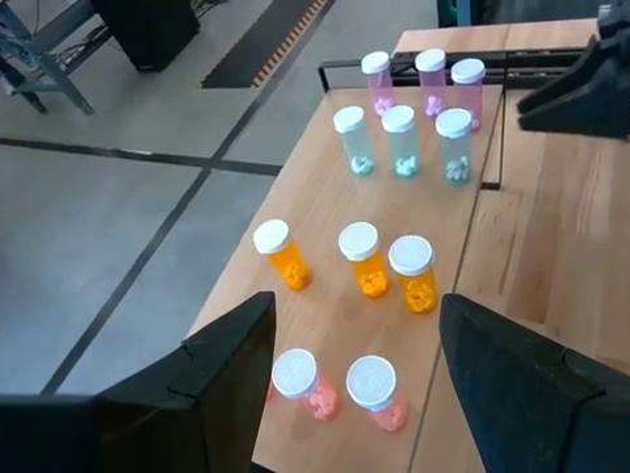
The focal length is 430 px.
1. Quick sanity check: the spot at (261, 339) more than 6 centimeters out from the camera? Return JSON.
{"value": true}
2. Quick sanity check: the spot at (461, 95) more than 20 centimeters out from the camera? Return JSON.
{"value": true}
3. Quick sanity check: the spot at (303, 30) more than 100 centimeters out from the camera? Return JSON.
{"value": true}
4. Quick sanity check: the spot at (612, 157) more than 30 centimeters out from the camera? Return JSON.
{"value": true}
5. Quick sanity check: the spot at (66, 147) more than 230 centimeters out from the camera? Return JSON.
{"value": true}
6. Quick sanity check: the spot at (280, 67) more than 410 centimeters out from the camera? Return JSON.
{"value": false}
